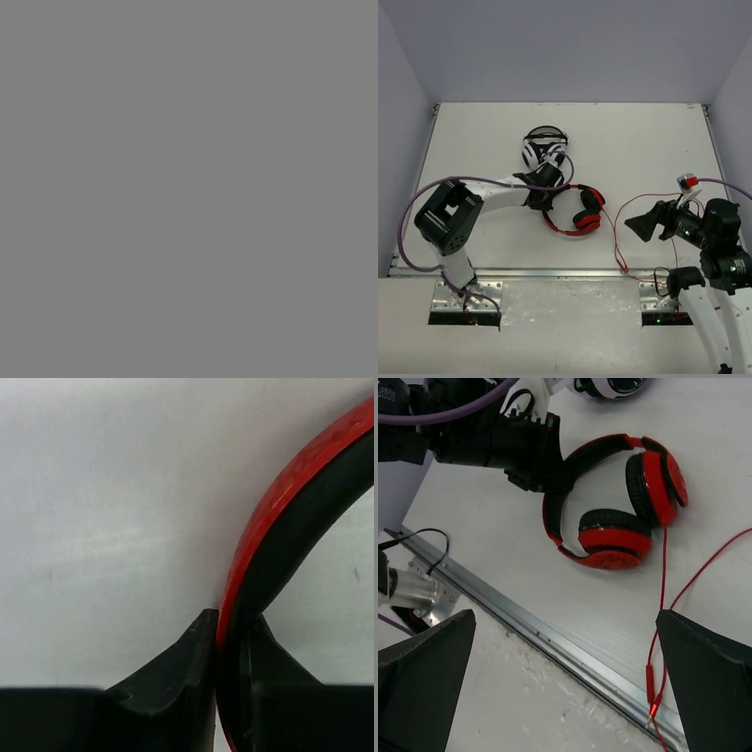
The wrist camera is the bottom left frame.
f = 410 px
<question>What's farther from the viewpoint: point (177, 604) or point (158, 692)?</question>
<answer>Point (177, 604)</answer>
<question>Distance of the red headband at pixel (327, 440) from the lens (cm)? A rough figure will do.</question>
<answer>9 cm</answer>
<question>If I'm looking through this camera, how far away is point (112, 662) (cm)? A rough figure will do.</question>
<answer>17 cm</answer>
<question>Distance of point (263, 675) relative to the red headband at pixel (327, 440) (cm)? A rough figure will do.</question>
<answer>6 cm</answer>
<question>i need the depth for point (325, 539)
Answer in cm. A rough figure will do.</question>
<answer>14 cm</answer>
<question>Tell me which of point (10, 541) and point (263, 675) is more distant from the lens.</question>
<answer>Point (10, 541)</answer>
